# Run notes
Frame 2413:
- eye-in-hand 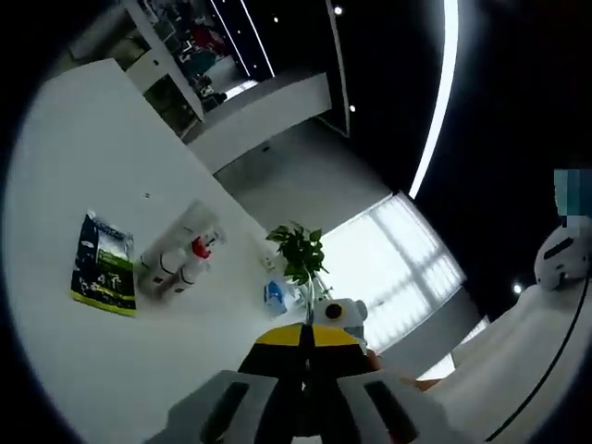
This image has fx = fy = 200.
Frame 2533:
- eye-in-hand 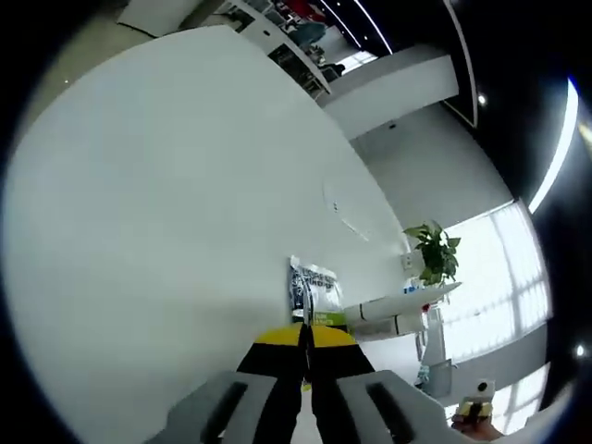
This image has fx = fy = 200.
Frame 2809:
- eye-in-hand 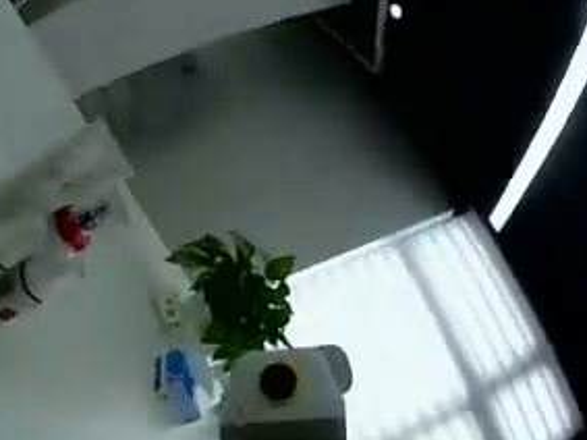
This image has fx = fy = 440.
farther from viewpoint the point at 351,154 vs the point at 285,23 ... point at 285,23
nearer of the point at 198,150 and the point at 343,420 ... point at 343,420
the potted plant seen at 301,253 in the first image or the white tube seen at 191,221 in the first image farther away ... potted plant
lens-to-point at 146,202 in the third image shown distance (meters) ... 2.93
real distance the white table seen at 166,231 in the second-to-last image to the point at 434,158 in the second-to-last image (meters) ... 3.20
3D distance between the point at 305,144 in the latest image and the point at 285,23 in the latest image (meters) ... 1.52
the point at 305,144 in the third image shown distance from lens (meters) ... 3.17
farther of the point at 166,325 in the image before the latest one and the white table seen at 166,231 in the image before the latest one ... white table seen at 166,231 in the image before the latest one
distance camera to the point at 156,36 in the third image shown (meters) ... 2.60
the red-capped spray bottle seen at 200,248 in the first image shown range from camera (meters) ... 0.28
